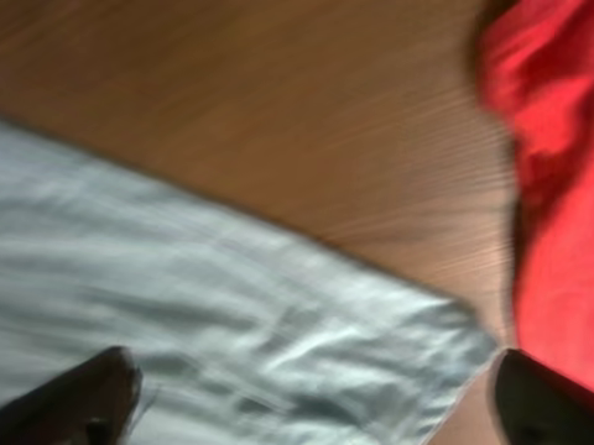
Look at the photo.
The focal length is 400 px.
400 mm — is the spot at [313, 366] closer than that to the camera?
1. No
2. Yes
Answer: 2.
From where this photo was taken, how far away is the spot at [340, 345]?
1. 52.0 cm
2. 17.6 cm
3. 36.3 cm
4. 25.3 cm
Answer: 4.
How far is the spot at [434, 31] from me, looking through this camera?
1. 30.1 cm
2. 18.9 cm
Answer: 2.
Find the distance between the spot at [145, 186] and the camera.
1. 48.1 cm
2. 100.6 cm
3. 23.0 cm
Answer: 3.
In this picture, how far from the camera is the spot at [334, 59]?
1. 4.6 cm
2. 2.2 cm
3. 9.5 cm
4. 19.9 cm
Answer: 4.
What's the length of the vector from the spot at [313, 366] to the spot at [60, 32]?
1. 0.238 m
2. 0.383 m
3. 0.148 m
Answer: 1.
